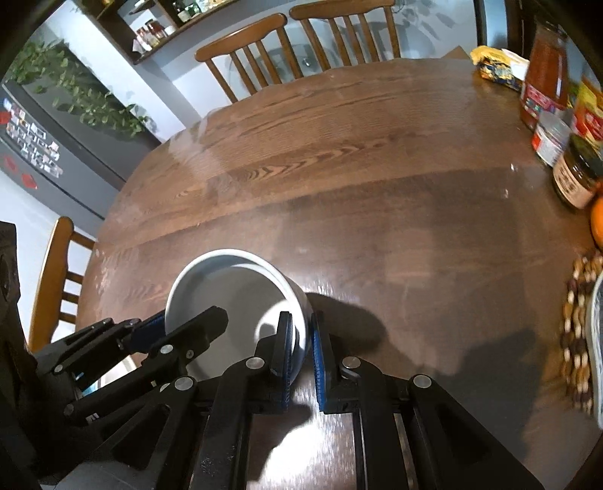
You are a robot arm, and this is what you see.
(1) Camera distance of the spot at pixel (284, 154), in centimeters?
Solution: About 27.2 centimeters
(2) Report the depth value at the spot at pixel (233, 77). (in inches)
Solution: About 35.3 inches
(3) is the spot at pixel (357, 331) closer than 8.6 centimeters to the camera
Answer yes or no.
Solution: No
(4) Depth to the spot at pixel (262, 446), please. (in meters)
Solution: About 0.149 meters
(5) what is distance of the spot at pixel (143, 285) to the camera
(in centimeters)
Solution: About 28.1 centimeters
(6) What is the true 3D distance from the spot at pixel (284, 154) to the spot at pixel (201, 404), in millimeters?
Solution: About 277 millimeters
